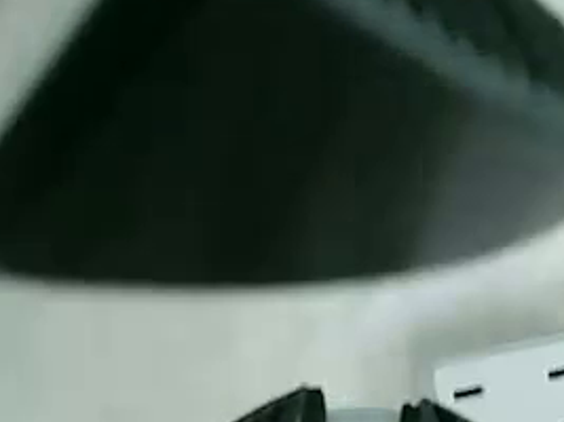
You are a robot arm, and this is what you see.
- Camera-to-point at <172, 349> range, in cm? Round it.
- approx. 22 centimeters
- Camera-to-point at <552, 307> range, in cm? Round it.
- approx. 22 centimeters
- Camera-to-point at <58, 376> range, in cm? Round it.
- approx. 22 centimeters
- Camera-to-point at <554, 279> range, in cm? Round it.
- approx. 23 centimeters
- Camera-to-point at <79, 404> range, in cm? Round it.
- approx. 22 centimeters
